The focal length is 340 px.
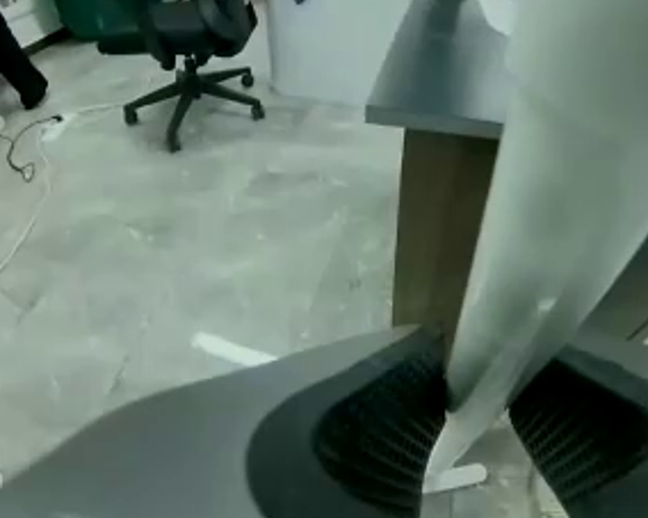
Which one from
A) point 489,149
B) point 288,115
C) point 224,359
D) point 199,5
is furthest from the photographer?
point 288,115

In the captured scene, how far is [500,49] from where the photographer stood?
0.23 m

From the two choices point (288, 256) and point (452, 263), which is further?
point (288, 256)

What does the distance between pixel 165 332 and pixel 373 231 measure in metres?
0.65

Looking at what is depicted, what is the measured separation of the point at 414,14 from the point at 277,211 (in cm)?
94.5

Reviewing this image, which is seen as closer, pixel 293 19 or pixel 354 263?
pixel 354 263

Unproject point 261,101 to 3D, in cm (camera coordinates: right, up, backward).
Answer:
(-34.3, 73.8, -165.2)

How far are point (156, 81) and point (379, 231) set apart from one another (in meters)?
1.53

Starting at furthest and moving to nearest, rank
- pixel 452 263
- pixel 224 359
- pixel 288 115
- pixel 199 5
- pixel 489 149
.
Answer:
pixel 288 115
pixel 199 5
pixel 224 359
pixel 452 263
pixel 489 149

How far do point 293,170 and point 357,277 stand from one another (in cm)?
53.4

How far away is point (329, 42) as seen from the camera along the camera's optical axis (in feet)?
4.50

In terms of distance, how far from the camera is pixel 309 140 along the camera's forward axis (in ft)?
4.70

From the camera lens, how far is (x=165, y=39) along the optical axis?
1122 mm

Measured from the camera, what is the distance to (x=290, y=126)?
1501 millimetres

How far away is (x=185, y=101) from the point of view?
4.693 ft

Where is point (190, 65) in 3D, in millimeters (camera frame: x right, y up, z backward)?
(-634, 782, -1420)

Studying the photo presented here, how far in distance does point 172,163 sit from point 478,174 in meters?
1.39

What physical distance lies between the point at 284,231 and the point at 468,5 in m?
0.89

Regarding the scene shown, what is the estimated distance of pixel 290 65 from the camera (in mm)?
1537

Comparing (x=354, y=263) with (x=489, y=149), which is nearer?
(x=489, y=149)

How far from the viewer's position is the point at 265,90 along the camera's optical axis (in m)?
1.72

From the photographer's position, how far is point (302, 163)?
53.08 inches

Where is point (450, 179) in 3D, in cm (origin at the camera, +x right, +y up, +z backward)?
(9.6, 6.0, -25.3)
